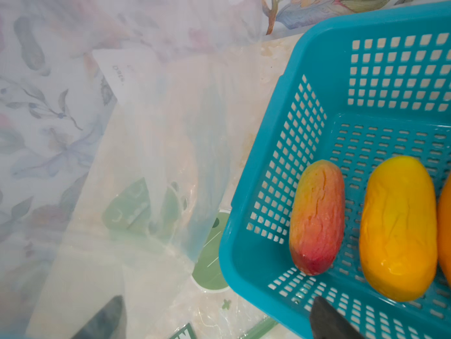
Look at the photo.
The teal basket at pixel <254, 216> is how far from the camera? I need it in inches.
8.5 in.
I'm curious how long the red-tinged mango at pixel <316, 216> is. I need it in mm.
111 mm.
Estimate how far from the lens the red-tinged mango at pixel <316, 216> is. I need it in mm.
215 mm.
